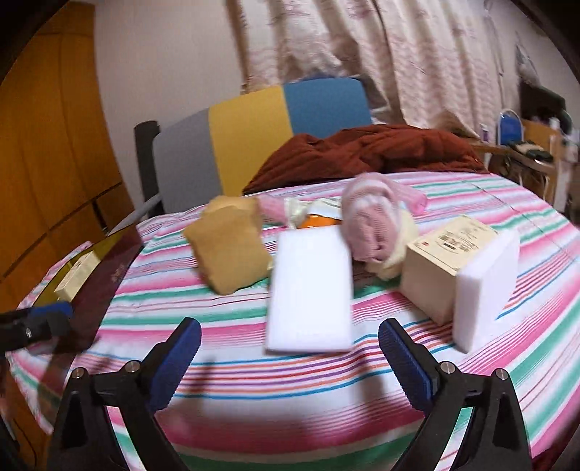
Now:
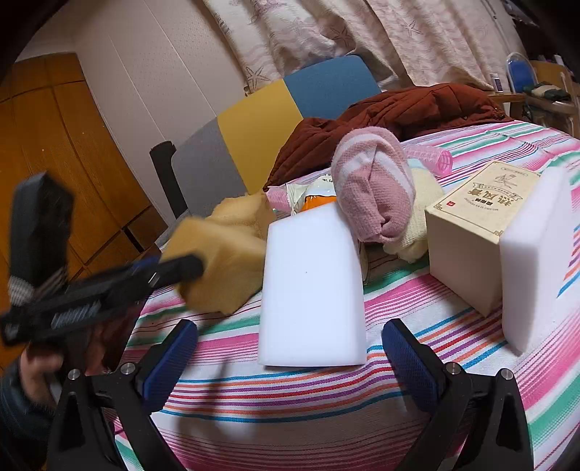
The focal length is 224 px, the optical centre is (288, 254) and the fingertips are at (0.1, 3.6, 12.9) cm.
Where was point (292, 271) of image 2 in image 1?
[301, 276]
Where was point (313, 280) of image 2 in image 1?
[318, 285]
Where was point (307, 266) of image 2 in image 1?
[313, 273]
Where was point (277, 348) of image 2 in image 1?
[283, 336]
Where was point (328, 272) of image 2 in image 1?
[331, 280]
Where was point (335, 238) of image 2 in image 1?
[337, 255]
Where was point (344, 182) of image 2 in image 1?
[353, 214]
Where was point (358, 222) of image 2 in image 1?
[358, 246]
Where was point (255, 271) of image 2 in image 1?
[246, 267]
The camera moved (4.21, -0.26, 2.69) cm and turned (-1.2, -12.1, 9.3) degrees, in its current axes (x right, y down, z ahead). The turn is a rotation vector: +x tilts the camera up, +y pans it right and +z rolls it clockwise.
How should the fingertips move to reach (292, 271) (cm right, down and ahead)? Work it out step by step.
Same point in image 1: (301, 276)
Lens distortion: small
Corrected for the turn = (301, 276) rotated by (1.2, 12.1, -9.3) degrees = (353, 266)
Parallax in x = 353 − 292 = 61 px
Pixels from centre = 353 − 288 = 65 px
Depth = (focal length × move right − pixels from centre × move ahead) / parallax = (224 × 4.21 − 65 × 2.69) / 61 = (943.04 − 174.85) / 61 = 768.19 / 61 = 12.6 cm
Right of the camera = (x − centre x) × depth / focal length = (292 − 288) × 12.6 / 224 = 0.2 cm
Down from the camera = (y − centre y) × depth / focal length = (271 − 254) × 12.6 / 224 = 1.0 cm
Offset = (right, down, depth) − fingertips = (0.2, 1.0, 12.6) − (0.1, 3.6, 12.9) = (0.1, -2.6, -0.3) cm
Between the fingers? no
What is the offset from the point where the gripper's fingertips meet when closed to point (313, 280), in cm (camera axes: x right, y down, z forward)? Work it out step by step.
Same point in image 1: (318, 285)
Lens distortion: small
Corrected for the turn = (318, 285) rotated by (1.2, 12.1, -9.3) degrees = (373, 272)
Parallax in x = 373 − 313 = 60 px
Pixels from centre = 373 − 288 = 85 px
Depth = (focal length × move right − pixels from centre × move ahead) / parallax = (224 × 4.21 − 85 × 2.69) / 60 = (943.04 − 228.65) / 60 = 714.39 / 60 = 11.9 cm
Right of the camera = (x − centre x) × depth / focal length = (313 − 288) × 11.9 / 224 = 1.3 cm
Down from the camera = (y − centre y) × depth / focal length = (280 − 254) × 11.9 / 224 = 1.4 cm
Offset = (right, down, depth) − fingertips = (1.3, 1.4, 11.9) − (0.1, 3.6, 12.9) = (1.2, -2.2, -1.0) cm
Between the fingers? no
